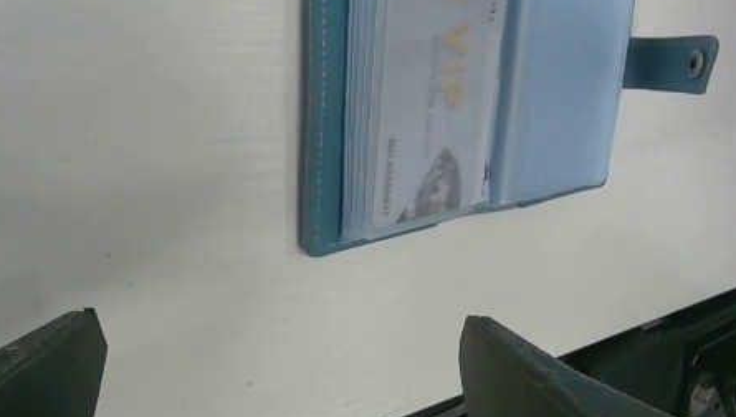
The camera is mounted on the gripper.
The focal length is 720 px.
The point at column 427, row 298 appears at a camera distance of 27.7 cm.
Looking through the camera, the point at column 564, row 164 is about 29.1 cm away.
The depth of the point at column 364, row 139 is 21.8 cm.
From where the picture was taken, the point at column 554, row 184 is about 29.1 cm away.
